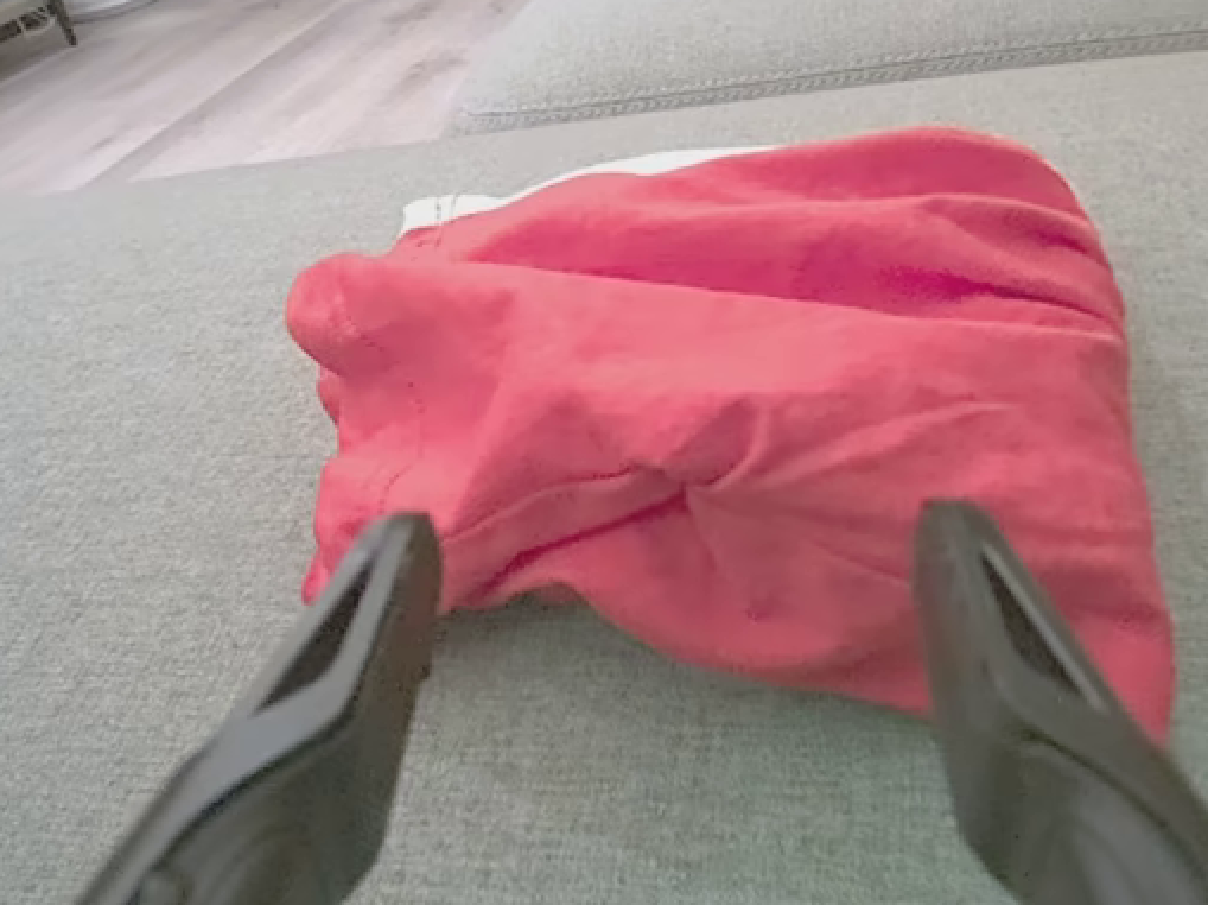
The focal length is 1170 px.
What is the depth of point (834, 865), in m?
0.181
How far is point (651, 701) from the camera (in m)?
0.210
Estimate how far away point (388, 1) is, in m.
2.760
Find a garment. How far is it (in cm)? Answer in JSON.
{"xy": [672, 374], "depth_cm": 18.6}
